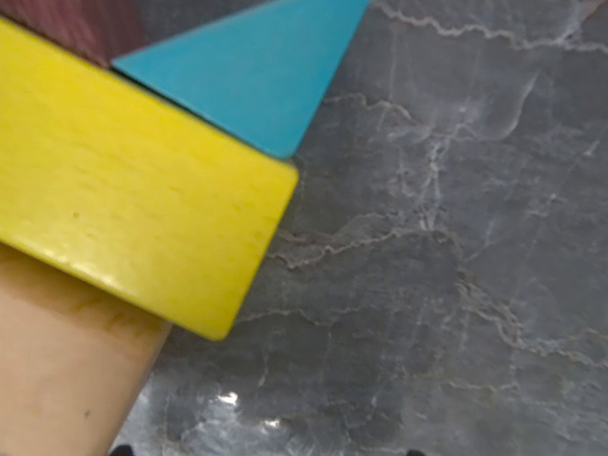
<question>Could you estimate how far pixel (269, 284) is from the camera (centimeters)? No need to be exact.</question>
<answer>approximately 10 centimeters</answer>
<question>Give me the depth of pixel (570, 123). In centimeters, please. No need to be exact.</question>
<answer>approximately 10 centimeters</answer>
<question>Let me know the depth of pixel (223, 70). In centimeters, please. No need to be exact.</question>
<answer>approximately 6 centimeters</answer>
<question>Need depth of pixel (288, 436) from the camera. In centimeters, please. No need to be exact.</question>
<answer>approximately 10 centimeters</answer>
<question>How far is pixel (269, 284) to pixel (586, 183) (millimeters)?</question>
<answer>approximately 71 millimeters</answer>
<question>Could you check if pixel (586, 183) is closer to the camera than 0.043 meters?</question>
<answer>no</answer>
